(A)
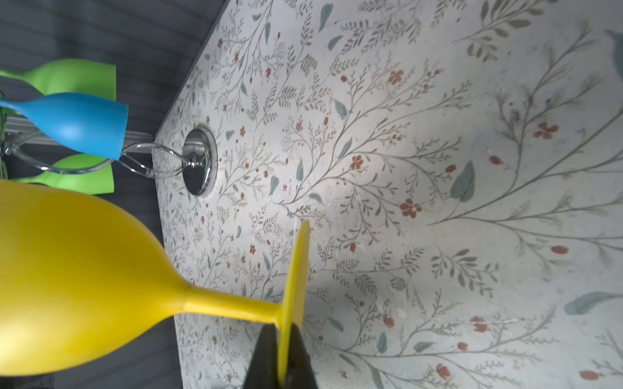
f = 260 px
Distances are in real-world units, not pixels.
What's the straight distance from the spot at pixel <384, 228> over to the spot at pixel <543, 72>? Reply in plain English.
As the crow flies, the spot at pixel <384, 228> to the spot at pixel <543, 72> is 167 millimeters.
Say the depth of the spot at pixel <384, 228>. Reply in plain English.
The range from the camera to the spot at pixel <384, 228> is 286 millimeters.
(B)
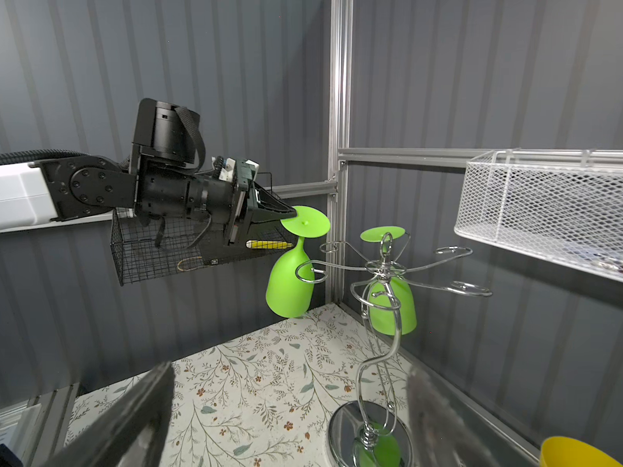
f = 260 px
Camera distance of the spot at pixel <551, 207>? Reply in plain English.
From the viewpoint of this photo, the spot at pixel <551, 207> is 351 millimeters away.
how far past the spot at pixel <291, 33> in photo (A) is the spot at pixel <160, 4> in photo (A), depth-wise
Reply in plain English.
Measured from the camera, the spot at pixel <160, 4> in photo (A) sits behind the spot at pixel <291, 33> in photo (A) by 109 millimeters.
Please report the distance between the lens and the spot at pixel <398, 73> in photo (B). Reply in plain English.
The camera depth at the spot at pixel <398, 73> in photo (B) is 622 millimeters.
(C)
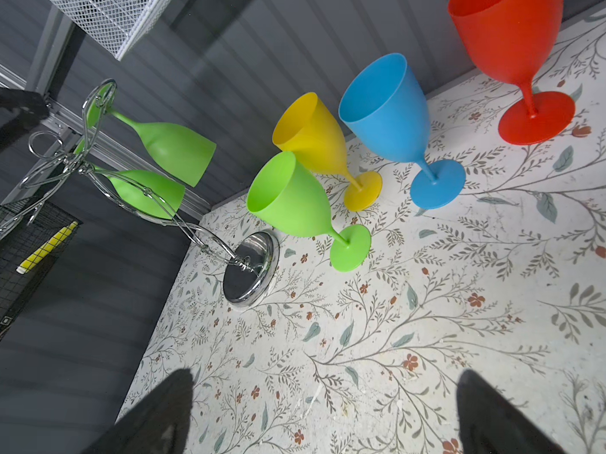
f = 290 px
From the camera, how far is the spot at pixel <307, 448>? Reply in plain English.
As far as I can tell, the spot at pixel <307, 448> is 337 millimeters from the camera.
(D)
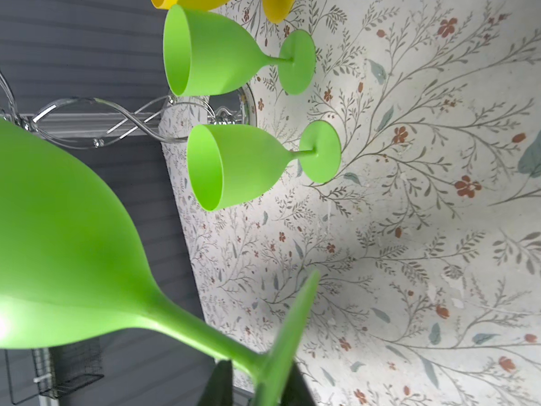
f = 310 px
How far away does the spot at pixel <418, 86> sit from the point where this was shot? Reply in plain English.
From the viewpoint of this photo, the spot at pixel <418, 86> is 289 millimeters away.
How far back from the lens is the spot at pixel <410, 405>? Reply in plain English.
Measured from the camera, the spot at pixel <410, 405> is 348 millimeters away.
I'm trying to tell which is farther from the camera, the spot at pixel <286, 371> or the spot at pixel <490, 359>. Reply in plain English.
When the spot at pixel <286, 371> and the spot at pixel <490, 359> are compared by camera distance, the farther is the spot at pixel <490, 359>.
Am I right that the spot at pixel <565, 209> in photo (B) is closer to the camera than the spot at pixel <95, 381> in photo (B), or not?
yes
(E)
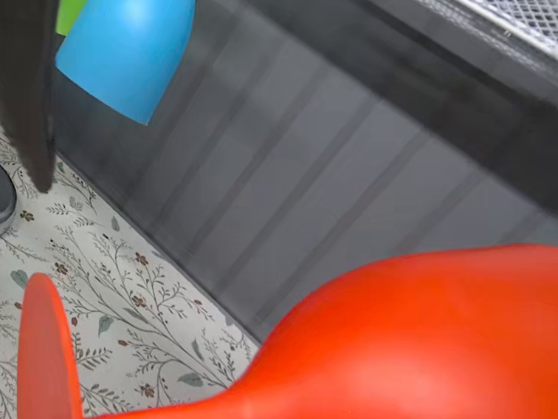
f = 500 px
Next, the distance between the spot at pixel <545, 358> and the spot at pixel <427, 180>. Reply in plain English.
The 3D distance between the spot at pixel <545, 358> and the spot at pixel <427, 180> comes to 443 millimeters.
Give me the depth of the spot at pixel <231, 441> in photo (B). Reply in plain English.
The photo places the spot at pixel <231, 441> in photo (B) at a depth of 476 millimeters.
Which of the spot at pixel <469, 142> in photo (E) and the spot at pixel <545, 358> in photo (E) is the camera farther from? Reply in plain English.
Between the spot at pixel <469, 142> in photo (E) and the spot at pixel <545, 358> in photo (E), the object deeper in the scene is the spot at pixel <469, 142> in photo (E).
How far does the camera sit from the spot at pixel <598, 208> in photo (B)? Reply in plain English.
The range from the camera to the spot at pixel <598, 208> in photo (B) is 326 millimeters.
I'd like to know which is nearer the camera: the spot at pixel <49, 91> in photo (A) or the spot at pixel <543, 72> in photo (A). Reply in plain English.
The nearer to the camera, of the spot at pixel <49, 91> in photo (A) and the spot at pixel <543, 72> in photo (A), is the spot at pixel <543, 72> in photo (A).
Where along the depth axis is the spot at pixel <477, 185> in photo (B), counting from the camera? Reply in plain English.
From the lens, the spot at pixel <477, 185> in photo (B) is about 405 millimeters away.
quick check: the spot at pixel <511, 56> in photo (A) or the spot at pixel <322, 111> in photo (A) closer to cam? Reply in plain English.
Of the spot at pixel <511, 56> in photo (A) and the spot at pixel <322, 111> in photo (A), nearest the camera position is the spot at pixel <511, 56> in photo (A).
